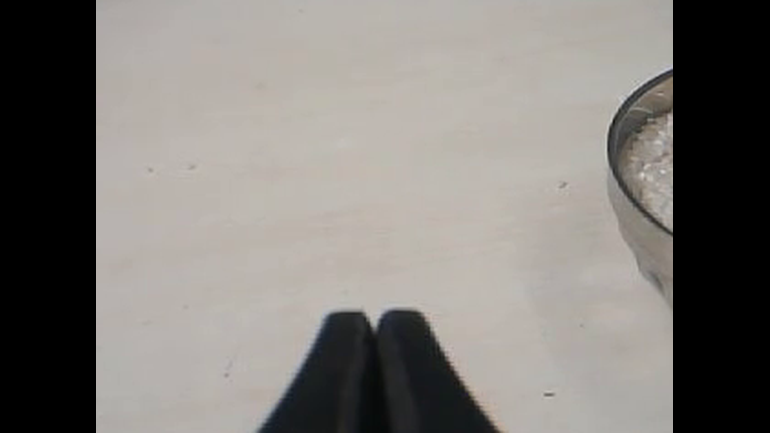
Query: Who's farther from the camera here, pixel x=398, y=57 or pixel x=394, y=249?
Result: pixel x=398, y=57
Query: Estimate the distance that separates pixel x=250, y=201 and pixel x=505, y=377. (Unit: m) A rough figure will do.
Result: ~0.16 metres
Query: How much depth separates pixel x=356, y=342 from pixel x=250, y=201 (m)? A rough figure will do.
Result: ~0.32 metres
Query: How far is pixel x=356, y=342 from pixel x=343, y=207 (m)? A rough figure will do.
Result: ~0.31 metres
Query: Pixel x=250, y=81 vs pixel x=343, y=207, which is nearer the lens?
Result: pixel x=343, y=207
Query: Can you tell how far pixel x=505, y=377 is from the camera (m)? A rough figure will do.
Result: ~0.33 metres
